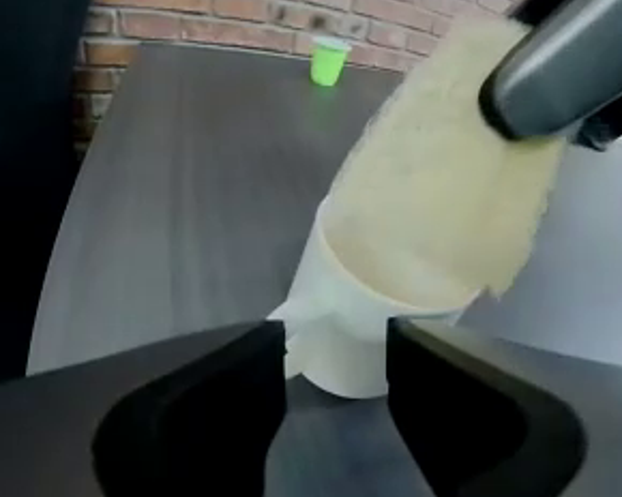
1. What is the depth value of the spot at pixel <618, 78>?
5.6 cm.
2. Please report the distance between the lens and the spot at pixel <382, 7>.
61.6 cm.
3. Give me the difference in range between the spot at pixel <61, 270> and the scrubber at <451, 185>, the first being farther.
11.0 cm.
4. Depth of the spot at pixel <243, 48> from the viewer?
60.7 cm.
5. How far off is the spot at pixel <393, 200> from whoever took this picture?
9.2 cm.
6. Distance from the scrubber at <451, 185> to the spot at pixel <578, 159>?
80.8 cm.
